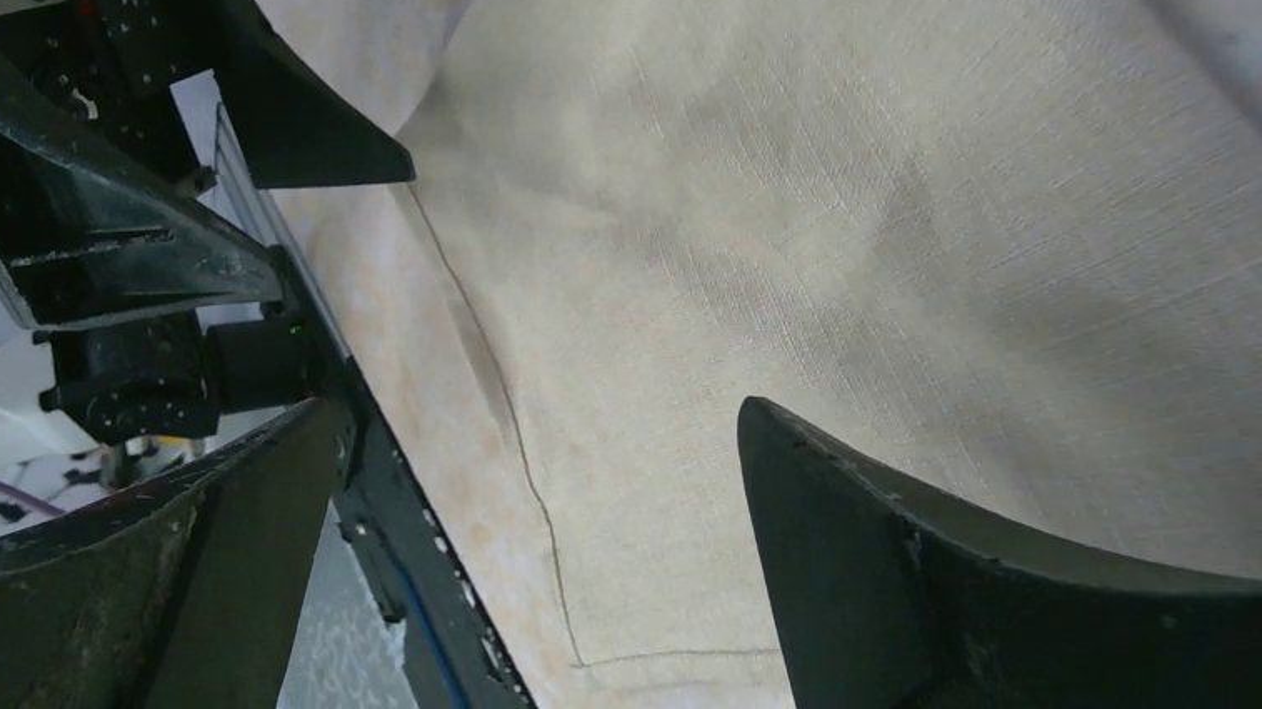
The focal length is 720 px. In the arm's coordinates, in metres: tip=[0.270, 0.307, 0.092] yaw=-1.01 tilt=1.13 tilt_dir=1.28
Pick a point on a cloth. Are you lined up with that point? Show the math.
Cloth: at (837, 150)
Going straight down, the gripper lands at: (765, 371)
Offset right in the picture ≈ 0.020 m
Offset up in the picture ≈ 0.056 m
Picture right, in the arm's axes = (cos(yaw), sin(yaw)) = (cos(-1.01), sin(-1.01)) = (0.532, -0.847)
Picture up, in the arm's axes = (-sin(yaw), cos(yaw)) = (0.847, 0.532)
Move = offset right · picture right + offset up · picture up = 0.020 · (0.532, -0.847) + 0.056 · (0.847, 0.532) = (0.058, 0.013) m
New position = tip + move = (0.270, 0.307) + (0.058, 0.013) = (0.328, 0.320) m
Distance to move = √(0.058² + 0.013²) = 0.059 m
Lined up (within 0.02 m)? 0.059 ≥ 0.02, so no
